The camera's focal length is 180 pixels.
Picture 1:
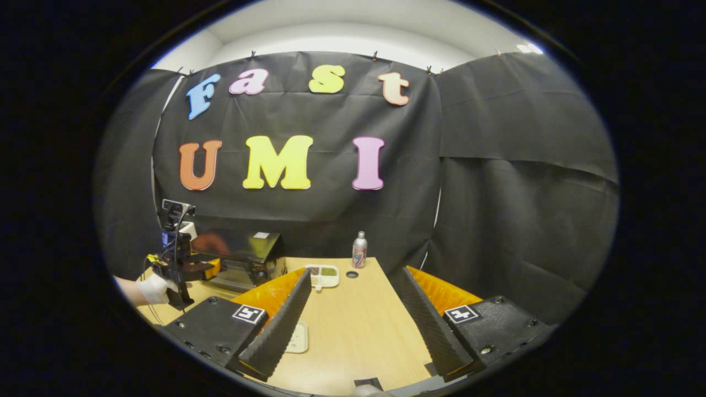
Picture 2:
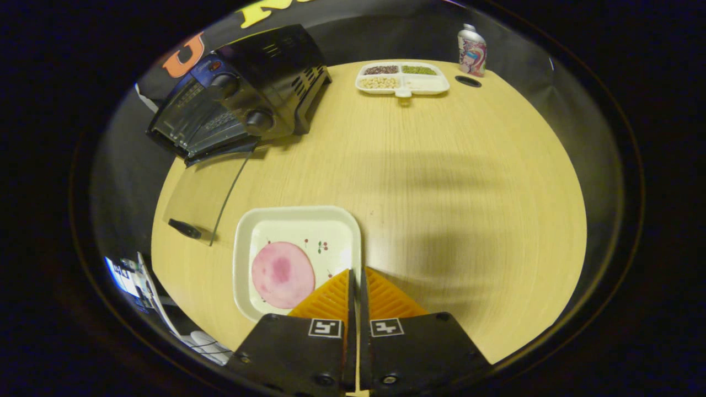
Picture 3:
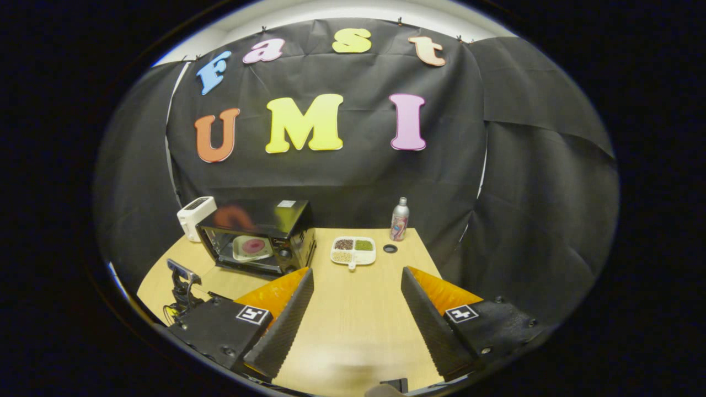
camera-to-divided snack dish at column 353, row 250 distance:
59.6 centimetres
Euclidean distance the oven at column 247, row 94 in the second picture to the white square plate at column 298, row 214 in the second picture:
16.1 centimetres
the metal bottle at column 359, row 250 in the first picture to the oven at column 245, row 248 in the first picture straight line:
45.2 centimetres
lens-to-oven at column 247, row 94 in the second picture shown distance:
12.5 centimetres
